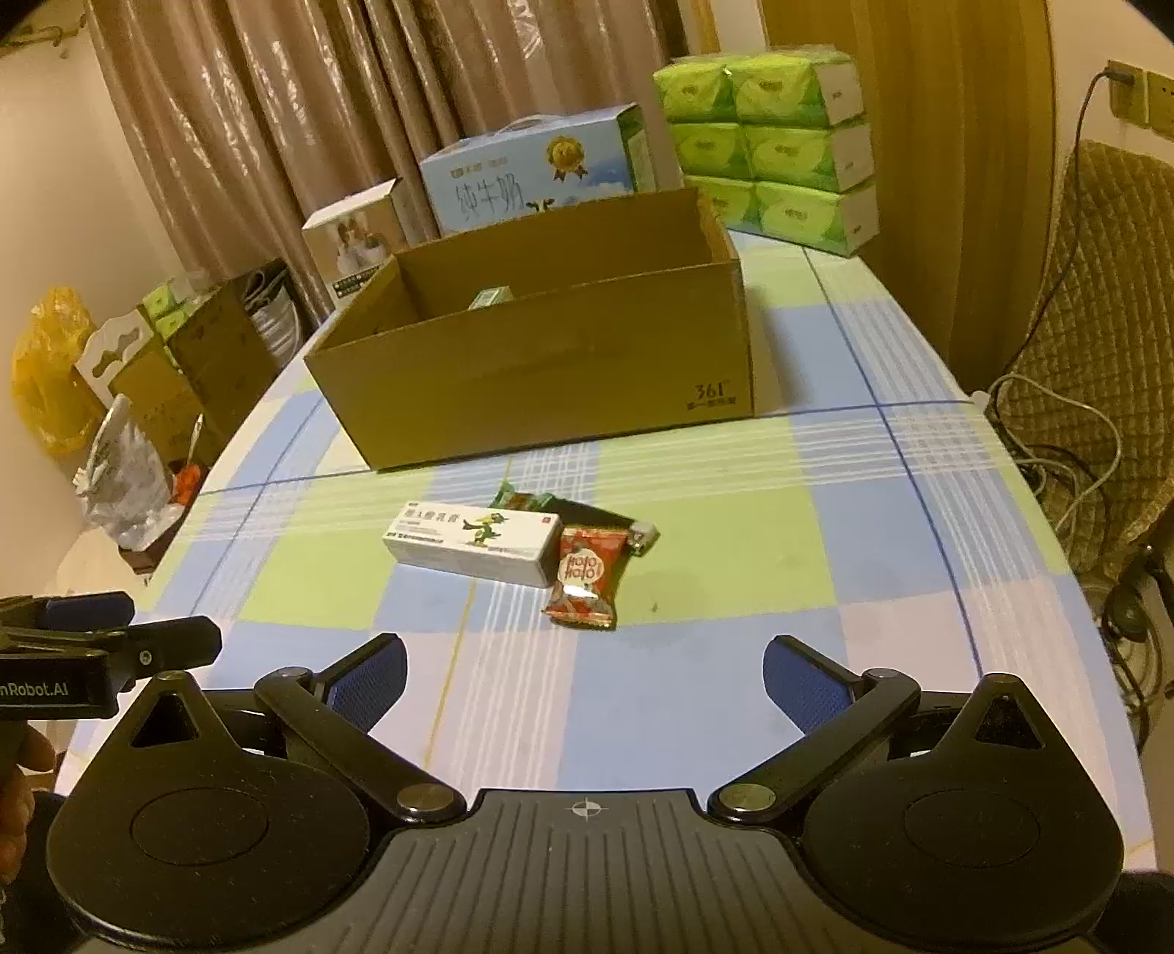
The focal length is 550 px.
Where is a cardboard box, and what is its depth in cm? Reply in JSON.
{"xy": [621, 332], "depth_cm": 35.5}
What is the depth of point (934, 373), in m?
0.39
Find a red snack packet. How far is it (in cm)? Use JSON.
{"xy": [588, 551], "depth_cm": 32.8}
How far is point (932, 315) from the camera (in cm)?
74.7
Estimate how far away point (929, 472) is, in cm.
32.3
